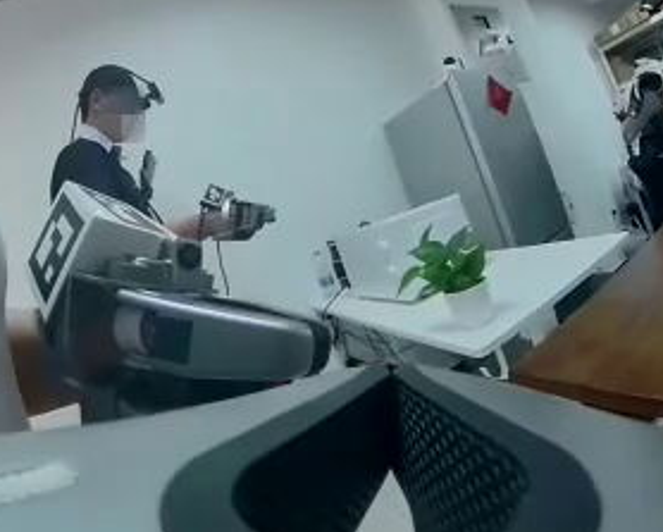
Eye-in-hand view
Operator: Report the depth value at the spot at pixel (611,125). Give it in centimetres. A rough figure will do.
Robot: 247
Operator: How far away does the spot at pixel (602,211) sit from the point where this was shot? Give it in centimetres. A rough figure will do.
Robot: 219
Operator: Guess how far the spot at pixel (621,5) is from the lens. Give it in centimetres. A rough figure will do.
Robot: 256
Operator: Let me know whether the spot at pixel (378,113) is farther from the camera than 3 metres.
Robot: No.
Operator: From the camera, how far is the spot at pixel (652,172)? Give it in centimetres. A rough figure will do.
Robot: 170
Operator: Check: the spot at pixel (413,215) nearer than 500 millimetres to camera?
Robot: No.
